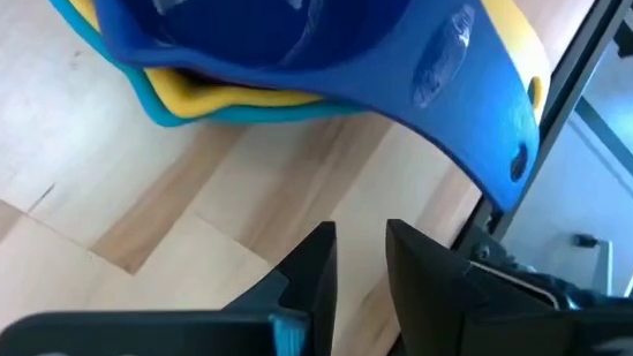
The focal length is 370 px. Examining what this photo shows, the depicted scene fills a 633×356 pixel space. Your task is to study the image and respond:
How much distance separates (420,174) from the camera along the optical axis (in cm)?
15.4

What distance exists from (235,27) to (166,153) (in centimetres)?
4.6

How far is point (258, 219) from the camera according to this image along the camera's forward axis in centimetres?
13.2

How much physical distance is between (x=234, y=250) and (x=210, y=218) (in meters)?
0.014

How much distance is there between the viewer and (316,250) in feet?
0.275

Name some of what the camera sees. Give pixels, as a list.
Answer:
- navy cup [300, 30]

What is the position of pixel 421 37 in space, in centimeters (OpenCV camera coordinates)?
(2.3, -3.0, 7.9)

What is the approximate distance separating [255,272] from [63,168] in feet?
0.221

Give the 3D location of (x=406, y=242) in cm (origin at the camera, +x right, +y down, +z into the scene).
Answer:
(2.1, 1.5, 8.8)

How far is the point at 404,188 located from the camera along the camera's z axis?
152mm

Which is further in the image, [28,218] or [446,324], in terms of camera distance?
[28,218]

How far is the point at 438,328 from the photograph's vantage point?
6.8 cm

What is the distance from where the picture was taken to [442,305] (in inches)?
2.60

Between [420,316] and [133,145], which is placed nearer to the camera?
[420,316]

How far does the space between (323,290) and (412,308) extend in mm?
26

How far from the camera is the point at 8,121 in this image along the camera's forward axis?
106mm

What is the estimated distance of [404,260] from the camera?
87 millimetres

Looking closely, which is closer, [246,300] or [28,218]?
[246,300]
